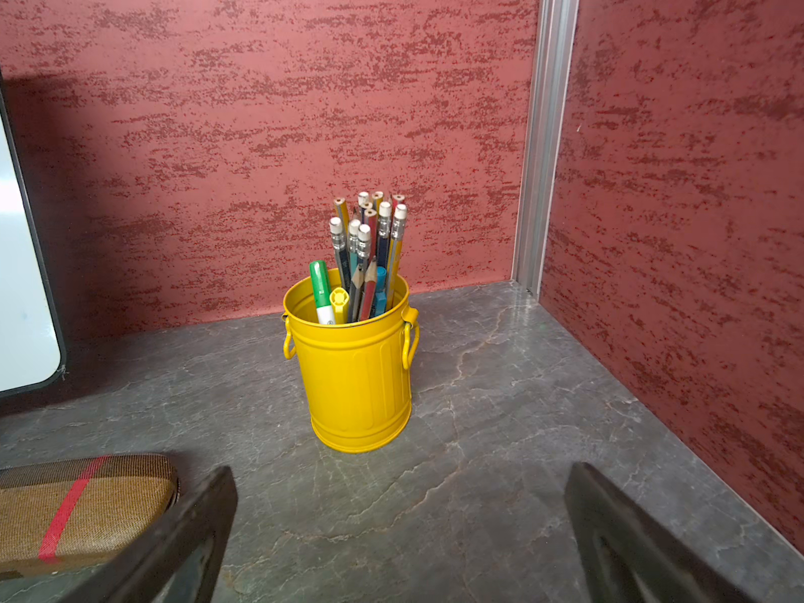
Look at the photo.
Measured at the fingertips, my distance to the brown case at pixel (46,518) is 259 mm.
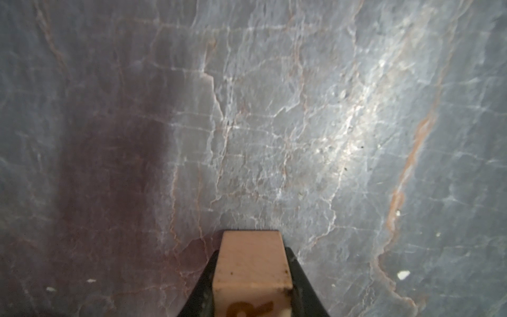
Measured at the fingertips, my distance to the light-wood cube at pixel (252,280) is 27 mm.
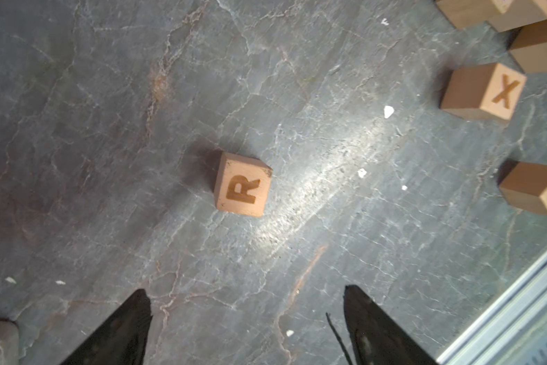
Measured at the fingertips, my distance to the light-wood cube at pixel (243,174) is 65 mm.
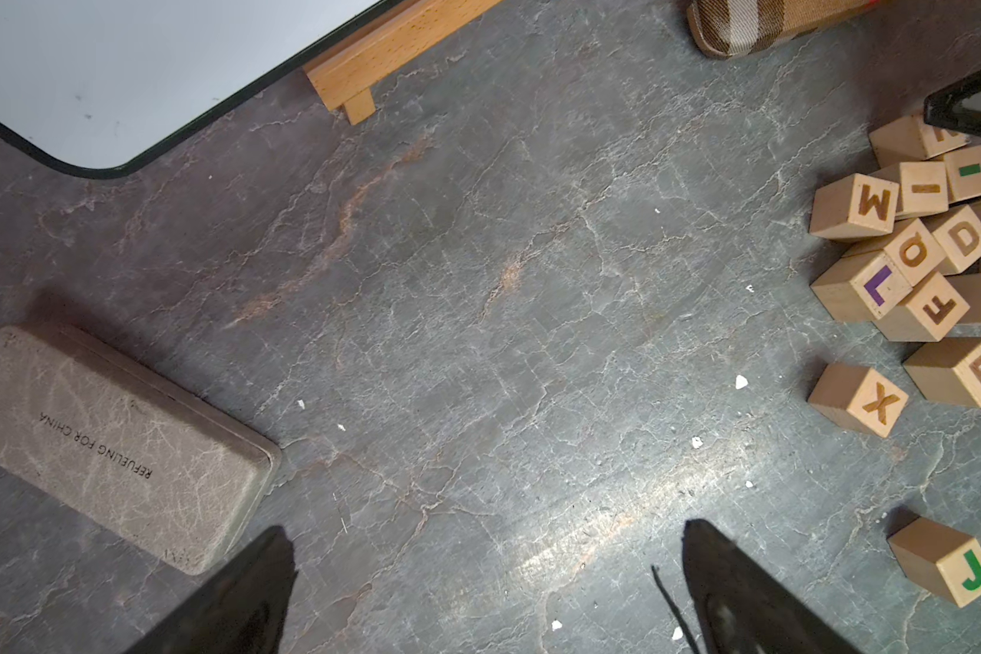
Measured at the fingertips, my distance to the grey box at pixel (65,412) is 263 mm.
